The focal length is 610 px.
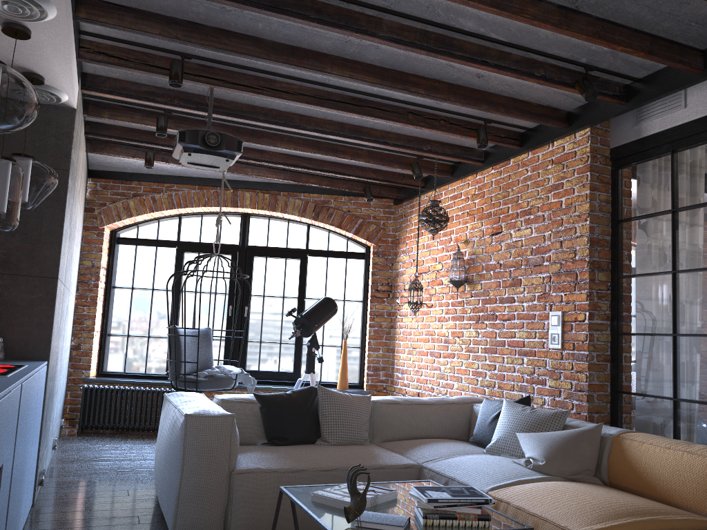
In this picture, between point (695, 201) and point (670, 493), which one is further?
point (695, 201)

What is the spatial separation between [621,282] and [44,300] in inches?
143

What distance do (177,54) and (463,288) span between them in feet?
9.99

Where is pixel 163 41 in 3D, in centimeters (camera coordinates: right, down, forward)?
(-110, -132, 356)

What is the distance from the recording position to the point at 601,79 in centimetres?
372

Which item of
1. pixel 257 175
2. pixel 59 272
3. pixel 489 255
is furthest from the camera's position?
pixel 257 175

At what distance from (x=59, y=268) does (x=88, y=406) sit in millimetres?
2854

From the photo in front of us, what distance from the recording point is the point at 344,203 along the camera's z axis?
22.3ft

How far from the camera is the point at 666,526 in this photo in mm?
2547

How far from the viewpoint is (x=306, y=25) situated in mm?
3050

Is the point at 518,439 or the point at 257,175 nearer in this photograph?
the point at 518,439

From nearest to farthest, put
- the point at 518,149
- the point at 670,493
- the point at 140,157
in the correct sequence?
the point at 670,493, the point at 518,149, the point at 140,157

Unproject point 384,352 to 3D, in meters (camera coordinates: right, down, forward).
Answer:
(0.34, 0.92, 6.67)

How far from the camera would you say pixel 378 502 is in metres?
2.49

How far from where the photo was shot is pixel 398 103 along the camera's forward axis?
431cm

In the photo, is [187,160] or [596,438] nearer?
[596,438]

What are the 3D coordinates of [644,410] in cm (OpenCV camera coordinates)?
(179, 87, 377)

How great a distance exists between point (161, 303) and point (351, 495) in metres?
42.7

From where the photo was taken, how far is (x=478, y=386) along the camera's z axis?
5073 millimetres

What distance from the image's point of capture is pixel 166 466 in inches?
128

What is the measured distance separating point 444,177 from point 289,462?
335 centimetres

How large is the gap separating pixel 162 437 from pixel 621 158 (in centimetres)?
344

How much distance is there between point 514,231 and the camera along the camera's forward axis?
481 centimetres
